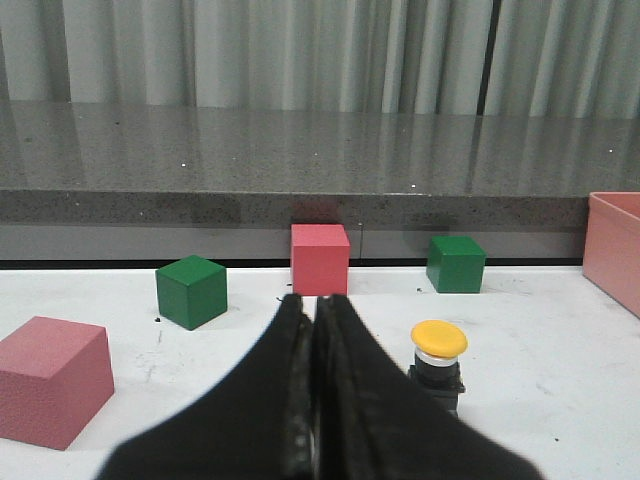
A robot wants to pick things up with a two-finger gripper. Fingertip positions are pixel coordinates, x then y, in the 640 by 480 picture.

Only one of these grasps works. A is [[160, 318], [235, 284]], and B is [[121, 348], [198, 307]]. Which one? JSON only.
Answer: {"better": "A", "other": "finger_hits_object"}

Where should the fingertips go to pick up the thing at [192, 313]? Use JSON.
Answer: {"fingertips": [[153, 305], [230, 288]]}

